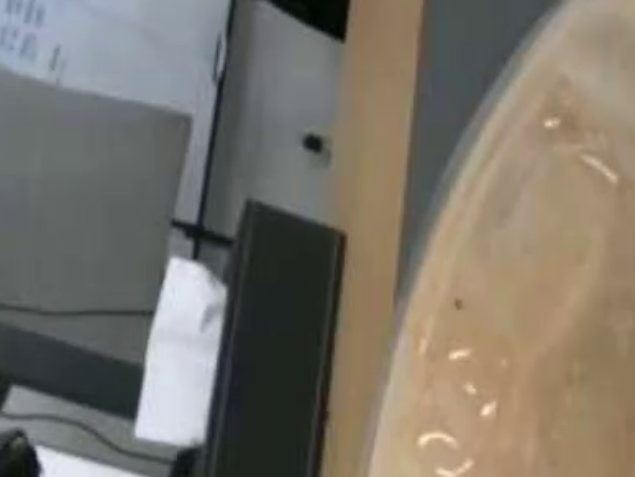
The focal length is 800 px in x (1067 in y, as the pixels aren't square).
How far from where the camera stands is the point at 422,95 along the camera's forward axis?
1.853 ft

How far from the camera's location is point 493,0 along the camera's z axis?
1.507 ft

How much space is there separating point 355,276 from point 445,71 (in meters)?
0.180

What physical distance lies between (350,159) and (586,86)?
0.585 m

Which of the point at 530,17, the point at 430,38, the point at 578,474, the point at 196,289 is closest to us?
the point at 578,474

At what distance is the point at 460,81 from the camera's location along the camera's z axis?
0.490 meters

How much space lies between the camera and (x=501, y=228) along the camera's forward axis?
236mm

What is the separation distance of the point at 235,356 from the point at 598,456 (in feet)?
1.469

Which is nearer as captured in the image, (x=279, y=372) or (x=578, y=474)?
(x=578, y=474)

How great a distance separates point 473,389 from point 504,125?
0.060 m

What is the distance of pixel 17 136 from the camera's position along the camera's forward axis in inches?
65.92

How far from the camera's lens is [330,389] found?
657 mm

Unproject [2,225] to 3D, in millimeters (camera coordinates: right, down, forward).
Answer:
(-681, -19, 1719)

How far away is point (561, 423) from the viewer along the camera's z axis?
0.219 metres

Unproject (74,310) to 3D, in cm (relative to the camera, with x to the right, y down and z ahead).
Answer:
(-57.5, 13.1, 187.5)

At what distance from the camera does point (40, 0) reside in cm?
286.1

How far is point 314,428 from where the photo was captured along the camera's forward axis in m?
0.638

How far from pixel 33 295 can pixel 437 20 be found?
1451 millimetres

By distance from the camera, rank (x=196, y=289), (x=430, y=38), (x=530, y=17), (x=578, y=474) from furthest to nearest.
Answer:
1. (x=196, y=289)
2. (x=430, y=38)
3. (x=530, y=17)
4. (x=578, y=474)

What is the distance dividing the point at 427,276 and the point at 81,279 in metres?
1.705

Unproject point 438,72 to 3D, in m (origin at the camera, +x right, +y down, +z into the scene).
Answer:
(0.080, -0.080, 0.542)

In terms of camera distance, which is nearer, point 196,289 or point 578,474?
point 578,474
